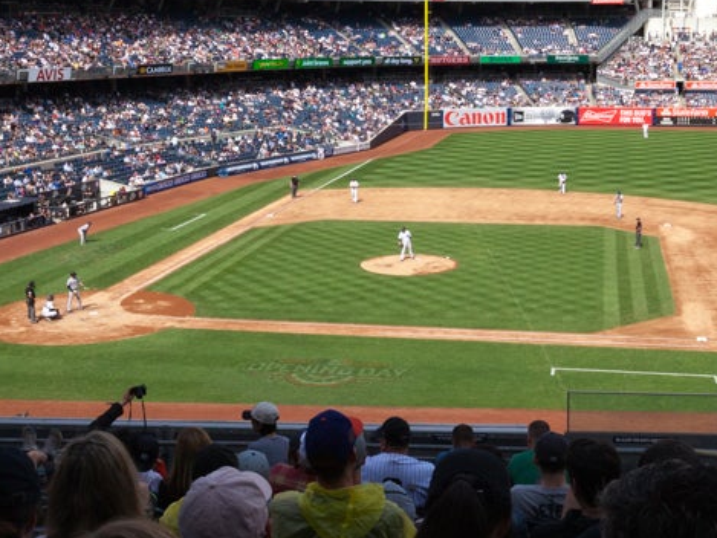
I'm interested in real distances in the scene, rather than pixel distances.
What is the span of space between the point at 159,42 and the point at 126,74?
6.50m

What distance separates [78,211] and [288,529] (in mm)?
40537

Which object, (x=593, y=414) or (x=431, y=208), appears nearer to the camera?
(x=593, y=414)

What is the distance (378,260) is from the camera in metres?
34.6

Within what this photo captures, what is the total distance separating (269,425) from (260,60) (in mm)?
62650

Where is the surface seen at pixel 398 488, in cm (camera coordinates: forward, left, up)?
(780, -29, -154)

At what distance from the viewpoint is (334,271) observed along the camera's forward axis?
33397mm

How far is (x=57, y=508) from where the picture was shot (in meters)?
4.66

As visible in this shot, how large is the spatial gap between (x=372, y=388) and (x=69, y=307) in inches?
424

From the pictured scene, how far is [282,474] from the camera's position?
7422 millimetres

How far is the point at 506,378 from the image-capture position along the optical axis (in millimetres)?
23604

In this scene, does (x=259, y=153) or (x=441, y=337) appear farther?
(x=259, y=153)

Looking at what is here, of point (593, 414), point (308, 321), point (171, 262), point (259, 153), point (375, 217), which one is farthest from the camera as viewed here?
point (259, 153)

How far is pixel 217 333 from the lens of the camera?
27558 millimetres

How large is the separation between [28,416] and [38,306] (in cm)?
993

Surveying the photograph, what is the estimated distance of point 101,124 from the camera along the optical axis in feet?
186

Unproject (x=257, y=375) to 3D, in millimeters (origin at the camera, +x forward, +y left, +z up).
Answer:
(24343, 2159, -2313)

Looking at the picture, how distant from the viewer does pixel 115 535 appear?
2.81 meters

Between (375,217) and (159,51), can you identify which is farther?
(159,51)

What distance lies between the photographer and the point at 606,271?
32.8 meters

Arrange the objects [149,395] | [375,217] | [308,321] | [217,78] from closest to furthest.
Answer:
[149,395], [308,321], [375,217], [217,78]

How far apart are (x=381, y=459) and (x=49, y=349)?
1890 centimetres

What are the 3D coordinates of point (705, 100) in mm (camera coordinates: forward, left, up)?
(76925, -24374, 11821)
